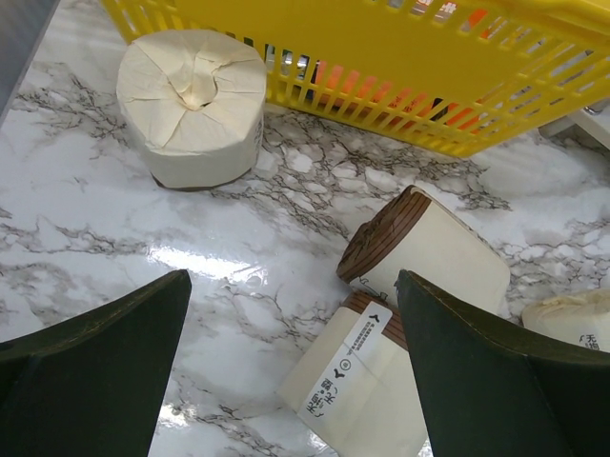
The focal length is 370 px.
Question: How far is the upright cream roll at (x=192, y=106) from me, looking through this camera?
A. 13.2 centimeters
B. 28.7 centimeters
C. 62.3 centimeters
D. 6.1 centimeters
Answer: B. 28.7 centimeters

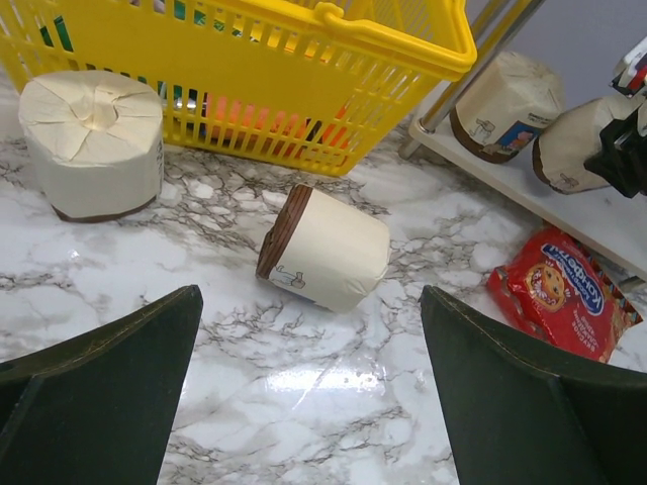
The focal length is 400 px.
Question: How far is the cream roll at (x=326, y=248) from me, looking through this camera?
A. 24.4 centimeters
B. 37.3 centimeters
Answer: B. 37.3 centimeters

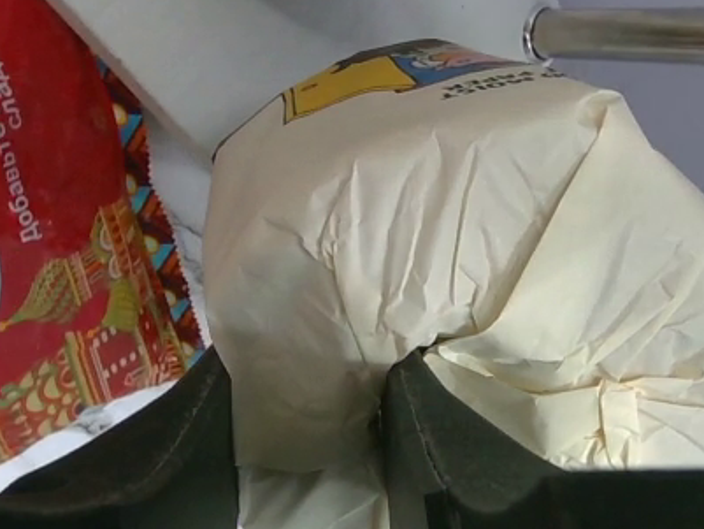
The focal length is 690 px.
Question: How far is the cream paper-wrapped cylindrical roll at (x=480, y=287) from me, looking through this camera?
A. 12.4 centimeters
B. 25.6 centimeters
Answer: A. 12.4 centimeters

